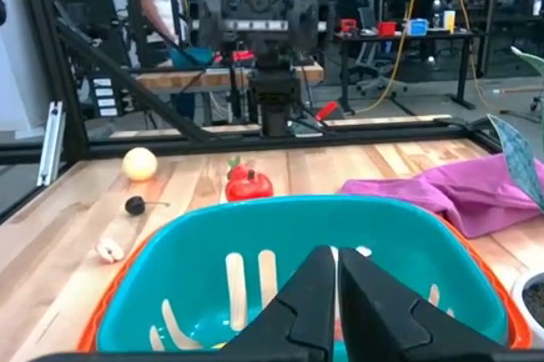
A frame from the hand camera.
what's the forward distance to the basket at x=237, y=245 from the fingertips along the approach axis I'd say 7.7 inches.
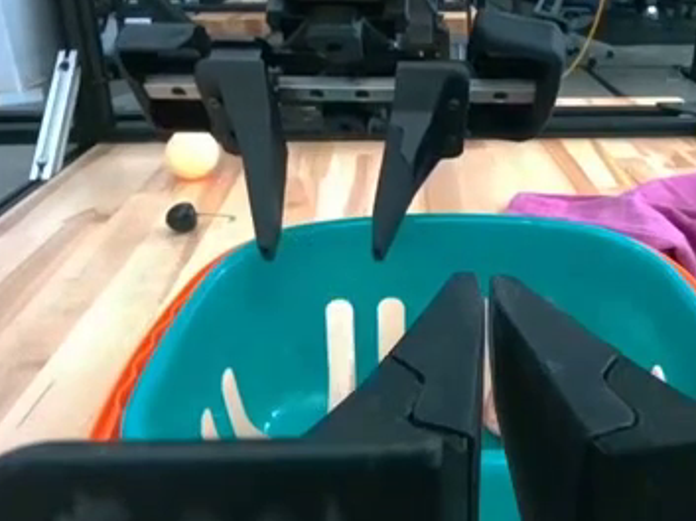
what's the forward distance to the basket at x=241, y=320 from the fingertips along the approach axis I'd say 6.5 inches.
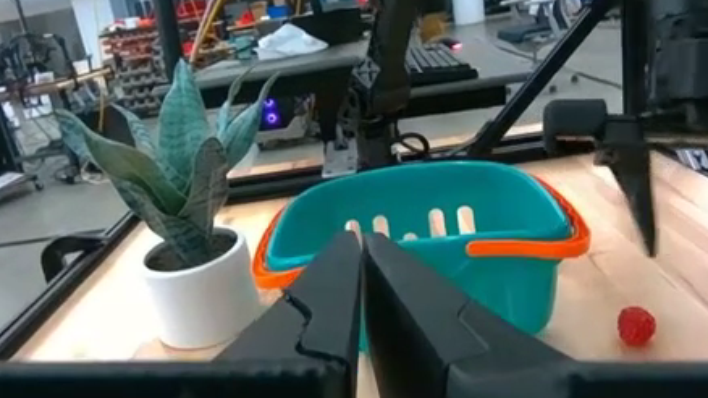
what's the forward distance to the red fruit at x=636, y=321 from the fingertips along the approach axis I'd say 8.4 inches.
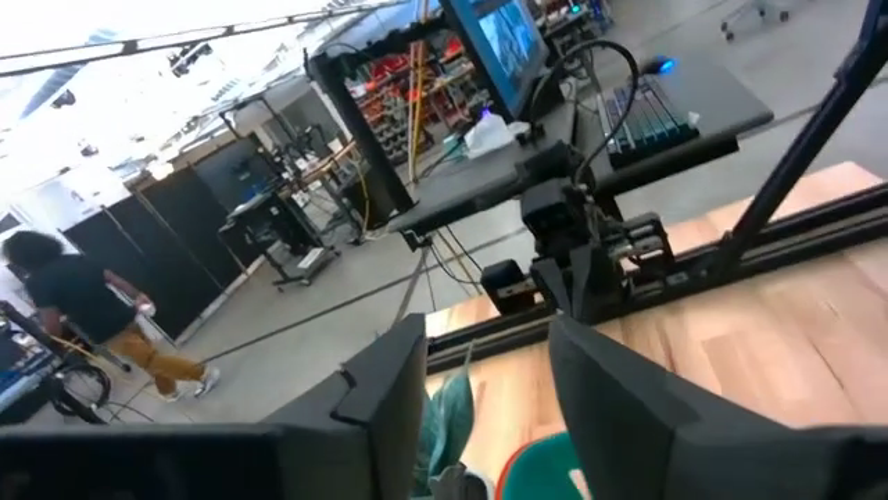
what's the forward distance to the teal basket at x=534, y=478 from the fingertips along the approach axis I'd say 8.8 inches.
